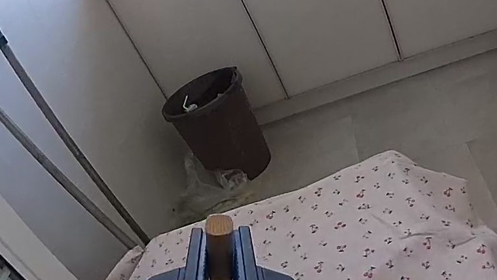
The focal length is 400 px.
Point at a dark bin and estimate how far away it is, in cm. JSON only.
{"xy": [222, 134], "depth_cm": 112.7}
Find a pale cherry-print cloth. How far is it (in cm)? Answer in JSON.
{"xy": [382, 246], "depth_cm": 49.0}
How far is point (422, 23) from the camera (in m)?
1.108
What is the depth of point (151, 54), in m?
1.328
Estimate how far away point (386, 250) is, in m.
0.483
